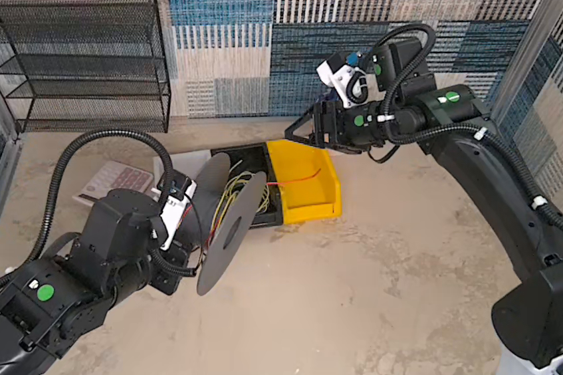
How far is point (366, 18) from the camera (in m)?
1.091
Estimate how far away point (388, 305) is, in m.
0.934
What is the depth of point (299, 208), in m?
1.034
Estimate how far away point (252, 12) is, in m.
1.067
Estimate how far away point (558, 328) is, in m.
0.496
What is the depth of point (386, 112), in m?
0.630
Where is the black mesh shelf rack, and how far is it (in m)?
(72, 50), 1.122 m
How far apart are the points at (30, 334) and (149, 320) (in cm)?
50.2
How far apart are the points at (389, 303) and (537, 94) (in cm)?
59.8
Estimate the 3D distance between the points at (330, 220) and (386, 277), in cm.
15.8
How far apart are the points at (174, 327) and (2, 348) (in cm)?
49.9
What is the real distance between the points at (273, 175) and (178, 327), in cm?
34.8
